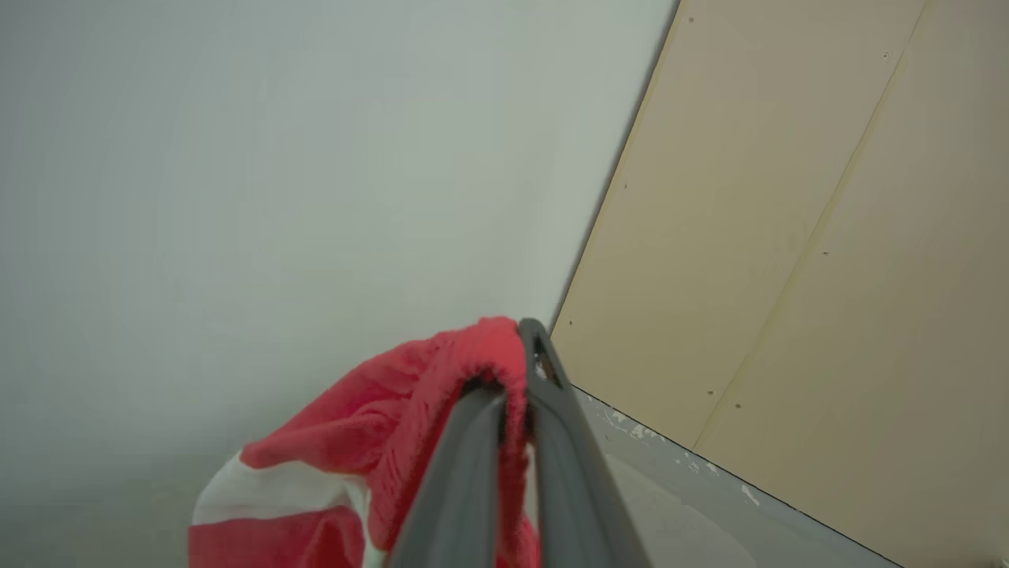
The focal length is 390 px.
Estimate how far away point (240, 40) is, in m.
0.348
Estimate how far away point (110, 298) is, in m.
0.342
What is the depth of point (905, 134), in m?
0.859
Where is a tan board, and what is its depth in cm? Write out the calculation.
Location: (776, 65)
Edges: (630, 138), (812, 228)
Apparent size = sqrt((812 - 630)**2 + (228 - 138)**2) = 203 px
Real size ~ 54.5 cm
Depth = focal length * real size / apparent size = 390 * 54.5 / 203 = 104.7 cm
